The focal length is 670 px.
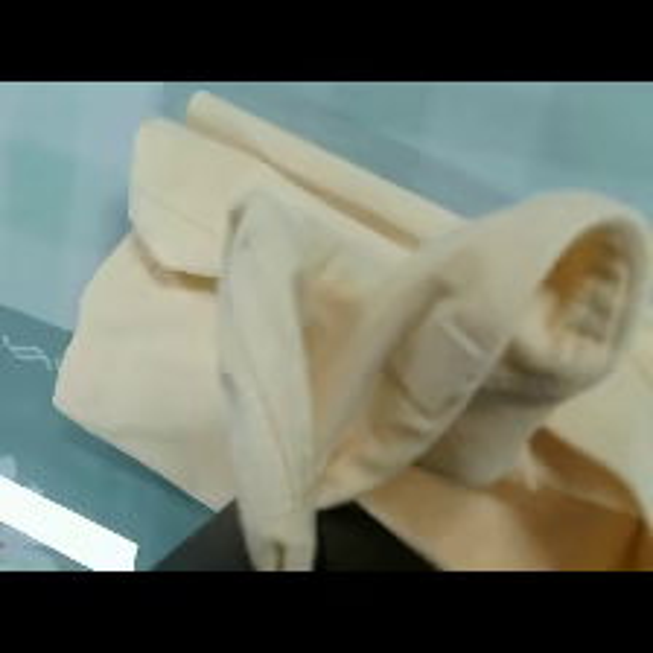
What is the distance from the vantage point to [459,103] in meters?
0.24

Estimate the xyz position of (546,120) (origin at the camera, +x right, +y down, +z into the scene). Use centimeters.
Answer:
(8.8, -8.1, 22.4)

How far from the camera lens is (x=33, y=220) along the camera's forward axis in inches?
12.65

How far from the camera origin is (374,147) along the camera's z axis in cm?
25.1

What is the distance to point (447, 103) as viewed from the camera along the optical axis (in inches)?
9.34

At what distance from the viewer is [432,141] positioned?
24.1 centimetres

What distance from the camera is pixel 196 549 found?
14.1cm

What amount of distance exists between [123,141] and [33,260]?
75 mm

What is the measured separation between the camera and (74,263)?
316mm

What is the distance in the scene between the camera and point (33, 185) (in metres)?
0.32

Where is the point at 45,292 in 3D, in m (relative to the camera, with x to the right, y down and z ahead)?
(-0.116, -0.034, 0.325)

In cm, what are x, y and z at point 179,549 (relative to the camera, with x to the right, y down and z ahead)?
(-2.2, 3.9, 14.1)

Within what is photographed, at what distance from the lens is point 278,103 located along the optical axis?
26.4 centimetres
